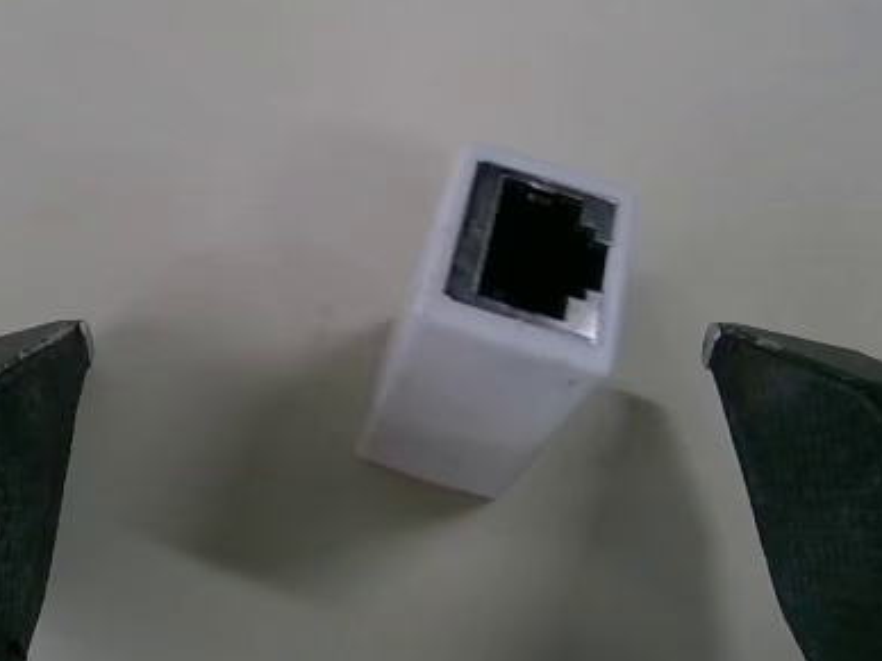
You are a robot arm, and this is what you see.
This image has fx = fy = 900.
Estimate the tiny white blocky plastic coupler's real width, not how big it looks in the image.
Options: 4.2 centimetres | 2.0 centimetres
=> 2.0 centimetres
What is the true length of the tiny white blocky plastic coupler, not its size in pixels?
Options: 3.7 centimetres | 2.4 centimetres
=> 3.7 centimetres
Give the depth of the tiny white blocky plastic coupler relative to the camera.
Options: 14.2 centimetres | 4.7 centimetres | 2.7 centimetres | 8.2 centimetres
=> 8.2 centimetres
